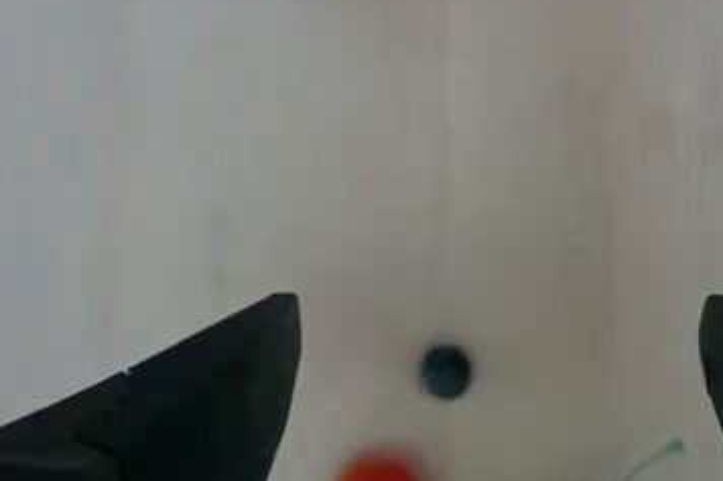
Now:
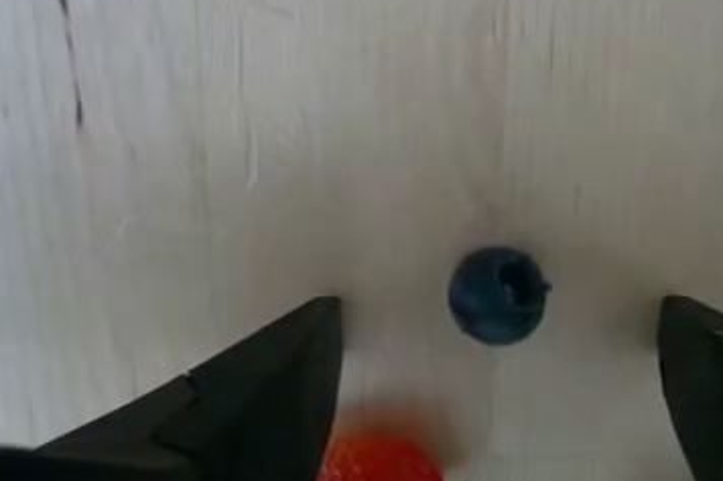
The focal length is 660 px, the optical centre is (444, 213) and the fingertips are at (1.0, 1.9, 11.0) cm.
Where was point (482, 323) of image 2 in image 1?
[436, 387]
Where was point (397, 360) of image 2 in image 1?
[386, 417]
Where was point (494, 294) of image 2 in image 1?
[444, 369]
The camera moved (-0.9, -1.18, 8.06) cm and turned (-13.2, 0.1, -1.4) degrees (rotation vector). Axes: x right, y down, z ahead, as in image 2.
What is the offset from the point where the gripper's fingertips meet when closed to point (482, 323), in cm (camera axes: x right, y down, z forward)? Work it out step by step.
Same point in image 1: (436, 387)
Lens distortion: small
Corrected for the turn = (436, 387) rotated by (13.2, -0.1, 1.4) degrees = (433, 231)
Shift in y = 231 - 323 = -92 px
Pixels from centre = 231 - 213 = 18 px
Depth = (focal length · move down - pixels from centre · move ahead) / shift = (660 · (-1.18) - 18 · 8.06) / (-92) = (-778.8 - 145.08) / (-92) = -923.88 / (-92) = 10.0 cm
Right of the camera = (x - centre x) · depth / focal length = (482 - 444) · 10.0 / 660 = 0.6 cm
Down from the camera = (y - centre y) · depth / focal length = (323 - 213) · 10.0 / 660 = 1.7 cm
From the fingertips = (right, down, depth) - fingertips = (0.6, 1.7, 10.0) - (1.0, 1.9, 11.0) = (-0.4, -0.2, -1.0) cm
Between the fingers? yes
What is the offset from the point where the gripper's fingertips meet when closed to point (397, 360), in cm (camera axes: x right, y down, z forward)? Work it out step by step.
Same point in image 1: (386, 417)
Lens distortion: small
Corrected for the turn = (386, 417) rotated by (13.2, -0.1, 1.4) degrees = (384, 257)
Shift in y = 257 - 360 = -103 px
Pixels from centre = 257 - 213 = 44 px
Depth = (focal length · move down - pixels from centre · move ahead) / shift = (660 · (-1.18) - 44 · 8.06) / (-103) = (-778.8 - 354.64) / (-103) = -1133.44 / (-103) = 11.0 cm
Right of the camera = (x - centre x) · depth / focal length = (397 - 444) · 11.0 / 660 = -0.8 cm
Down from the camera = (y - centre y) · depth / focal length = (360 - 213) · 11.0 / 660 = 2.5 cm
From the fingertips = (right, down, depth) - fingertips = (-0.8, 2.5, 11.0) - (1.0, 1.9, 11.0) = (-1.8, 0.6, 0.0) cm
Between the fingers? yes
